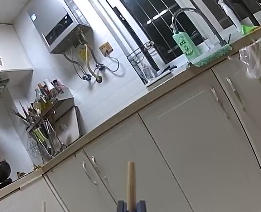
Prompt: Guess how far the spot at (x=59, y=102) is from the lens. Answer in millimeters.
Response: 1666

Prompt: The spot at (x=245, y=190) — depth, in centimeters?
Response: 81.4

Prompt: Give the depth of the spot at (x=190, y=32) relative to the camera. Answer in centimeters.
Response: 149.5

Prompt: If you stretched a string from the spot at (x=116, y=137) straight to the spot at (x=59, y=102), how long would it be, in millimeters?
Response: 820

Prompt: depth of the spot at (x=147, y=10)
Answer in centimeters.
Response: 158.9

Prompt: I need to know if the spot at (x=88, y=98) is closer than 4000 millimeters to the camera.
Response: Yes

